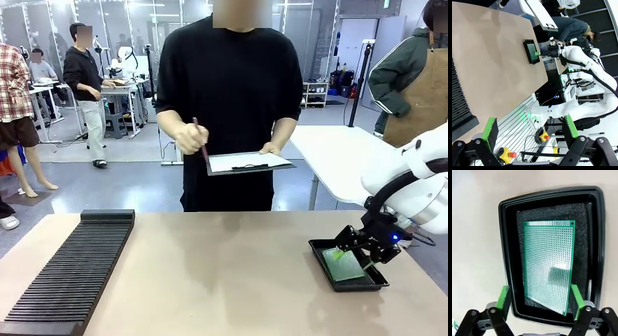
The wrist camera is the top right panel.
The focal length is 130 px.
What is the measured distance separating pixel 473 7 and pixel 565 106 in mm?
919

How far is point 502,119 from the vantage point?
2.529 feet

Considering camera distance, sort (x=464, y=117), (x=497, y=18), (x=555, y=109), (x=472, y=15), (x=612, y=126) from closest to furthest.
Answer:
(x=464, y=117) < (x=472, y=15) < (x=497, y=18) < (x=555, y=109) < (x=612, y=126)

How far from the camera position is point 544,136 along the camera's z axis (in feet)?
3.629

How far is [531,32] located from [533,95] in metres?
0.570

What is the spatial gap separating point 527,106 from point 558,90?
52.57 inches

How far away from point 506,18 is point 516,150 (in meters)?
0.919

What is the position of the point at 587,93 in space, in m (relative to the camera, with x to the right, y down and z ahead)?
(1.773, 0.341, 4.018)

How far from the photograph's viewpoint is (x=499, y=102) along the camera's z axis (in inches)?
22.49

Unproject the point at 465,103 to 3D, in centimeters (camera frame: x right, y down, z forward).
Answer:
(-24.3, 7.0, 38.8)

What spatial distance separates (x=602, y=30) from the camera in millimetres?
3865

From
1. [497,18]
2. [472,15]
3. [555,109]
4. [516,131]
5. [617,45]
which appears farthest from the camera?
[617,45]

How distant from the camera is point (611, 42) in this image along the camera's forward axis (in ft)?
12.701

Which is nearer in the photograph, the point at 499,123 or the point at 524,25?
the point at 499,123

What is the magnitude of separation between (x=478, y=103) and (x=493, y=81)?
0.137 metres

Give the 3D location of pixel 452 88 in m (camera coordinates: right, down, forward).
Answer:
(-0.273, 0.018, 0.353)

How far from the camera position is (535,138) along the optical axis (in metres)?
1.067

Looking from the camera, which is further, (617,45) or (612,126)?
(617,45)

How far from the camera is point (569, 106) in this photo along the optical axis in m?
0.919

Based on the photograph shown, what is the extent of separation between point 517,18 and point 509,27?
17.3 centimetres

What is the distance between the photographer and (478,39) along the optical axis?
20.21 inches

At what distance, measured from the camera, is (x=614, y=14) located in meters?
3.235

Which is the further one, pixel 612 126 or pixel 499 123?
pixel 612 126
